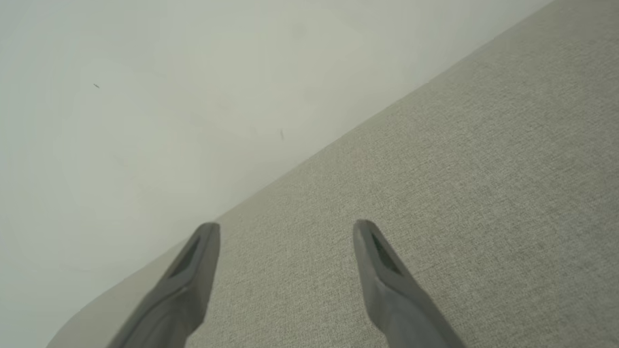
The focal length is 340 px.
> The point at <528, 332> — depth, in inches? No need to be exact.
6 inches
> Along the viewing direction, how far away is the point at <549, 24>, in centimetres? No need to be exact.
34 centimetres
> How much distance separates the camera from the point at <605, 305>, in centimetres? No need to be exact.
13 centimetres
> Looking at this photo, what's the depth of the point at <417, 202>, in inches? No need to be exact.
10 inches
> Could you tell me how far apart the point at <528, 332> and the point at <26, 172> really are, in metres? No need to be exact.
0.81 metres
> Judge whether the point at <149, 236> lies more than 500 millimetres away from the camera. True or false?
true
